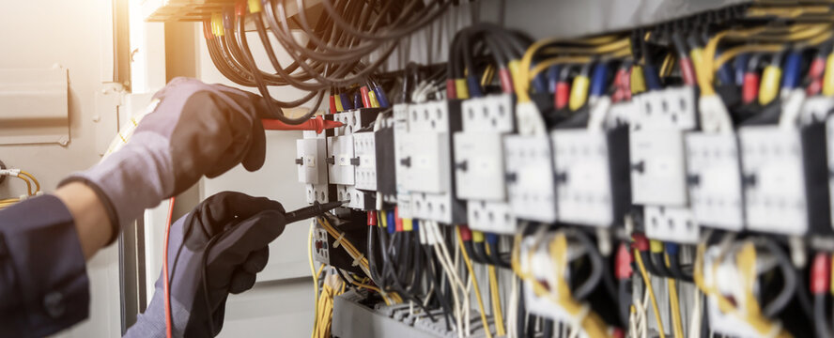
Question: Which of these is closer to the viewer: the white plastic switch cover at [399, 159] or the point at [611, 268]?
[a] the white plastic switch cover at [399, 159] [b] the point at [611, 268]
Answer: [b]

Question: What's the range from the camera to the terminal block at [485, 162]?
[a] 379 mm [b] 255 mm [c] 563 mm
Answer: [c]

Question: Which one is closer to the lens, the point at [670, 107] or the point at [243, 137], in this image?
[a] the point at [243, 137] [b] the point at [670, 107]
Answer: [b]

Question: Has the gloved hand at [178, 147] got more than 400 mm of space between it and the camera?
[a] Yes [b] No
Answer: [a]

Question: Checking: how far is the point at [146, 180] from my camera right now?
[a] 412 mm [b] 615 mm [c] 276 mm [d] 918 mm
Answer: [b]

Question: Distance from the gloved hand at [178, 147] to the terminal block at [485, 162]?
[a] 384 mm [b] 233 mm
Answer: [b]

Question: Checking: how far is the point at [611, 268] from the white plastic switch cover at [399, 159]?
[a] 385 mm [b] 182 mm [c] 1729 mm [d] 816 mm
Answer: [b]

Question: Let me check the distance from the point at [146, 180] to the point at [243, 137].
[a] 50 mm [b] 99 mm [c] 25 mm
Answer: [b]

